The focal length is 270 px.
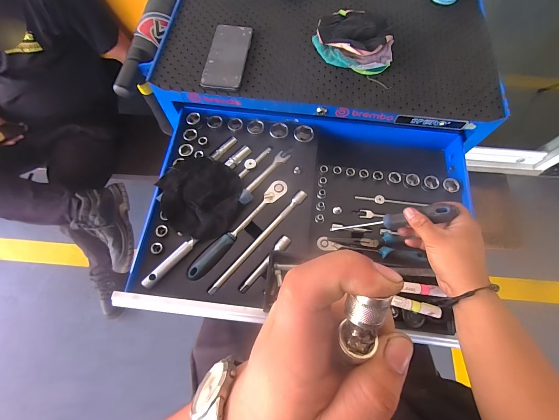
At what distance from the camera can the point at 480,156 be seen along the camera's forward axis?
153.2 cm

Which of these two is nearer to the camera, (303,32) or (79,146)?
(303,32)

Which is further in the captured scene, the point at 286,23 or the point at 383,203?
the point at 286,23

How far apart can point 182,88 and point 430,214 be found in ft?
1.57

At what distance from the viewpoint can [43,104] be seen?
32.40 inches

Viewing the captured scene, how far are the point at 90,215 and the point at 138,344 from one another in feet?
2.47

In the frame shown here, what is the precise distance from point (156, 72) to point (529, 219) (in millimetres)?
2172

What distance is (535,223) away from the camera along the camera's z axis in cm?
170.8

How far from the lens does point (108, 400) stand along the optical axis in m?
1.20

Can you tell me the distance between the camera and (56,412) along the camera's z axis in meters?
1.17

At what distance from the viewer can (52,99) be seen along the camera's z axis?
831 mm

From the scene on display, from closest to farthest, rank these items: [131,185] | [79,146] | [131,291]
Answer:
[131,291] < [79,146] < [131,185]

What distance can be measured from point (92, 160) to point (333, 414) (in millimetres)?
1136

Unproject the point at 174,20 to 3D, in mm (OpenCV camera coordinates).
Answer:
(-223, -401, 567)

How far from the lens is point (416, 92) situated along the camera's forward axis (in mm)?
507

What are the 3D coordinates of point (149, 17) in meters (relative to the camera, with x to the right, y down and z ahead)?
(-0.290, -0.430, 0.599)

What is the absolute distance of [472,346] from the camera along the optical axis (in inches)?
12.50

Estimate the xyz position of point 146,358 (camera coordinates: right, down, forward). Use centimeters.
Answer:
(-63.3, 70.7, 127.9)

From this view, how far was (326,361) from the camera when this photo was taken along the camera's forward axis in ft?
0.40

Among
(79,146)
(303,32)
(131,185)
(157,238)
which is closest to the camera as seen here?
(157,238)

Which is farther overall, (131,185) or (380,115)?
(131,185)

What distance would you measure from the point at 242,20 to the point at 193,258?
506 mm

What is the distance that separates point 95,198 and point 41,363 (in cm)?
101.2
